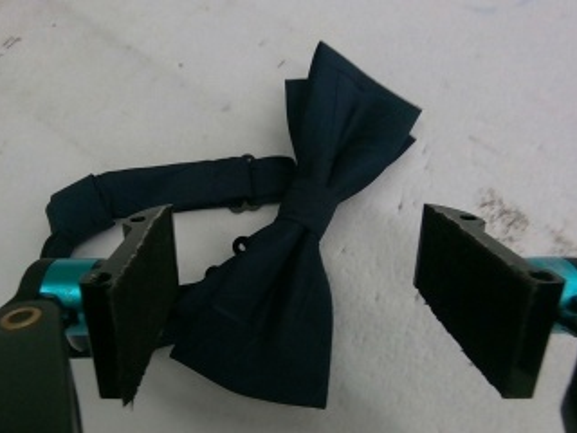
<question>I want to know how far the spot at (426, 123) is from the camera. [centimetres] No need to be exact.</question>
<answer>16</answer>
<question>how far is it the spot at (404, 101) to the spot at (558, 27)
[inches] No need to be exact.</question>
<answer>4</answer>
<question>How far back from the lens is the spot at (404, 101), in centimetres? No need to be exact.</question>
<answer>15</answer>
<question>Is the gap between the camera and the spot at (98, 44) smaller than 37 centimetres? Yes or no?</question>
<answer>yes</answer>
